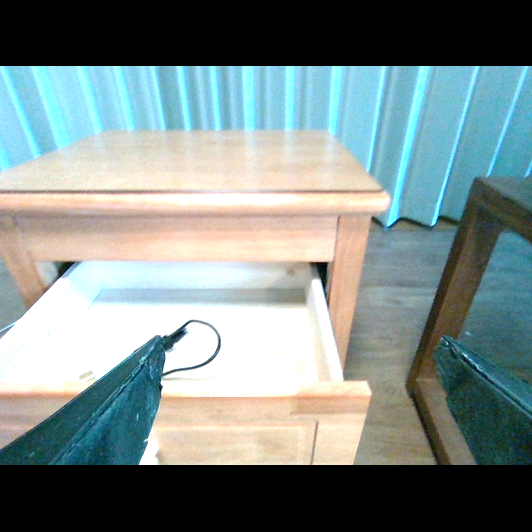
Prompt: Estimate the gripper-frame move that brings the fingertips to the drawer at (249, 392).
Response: Looks like 0.021 m to the left, 0.139 m down and 0.095 m forward.

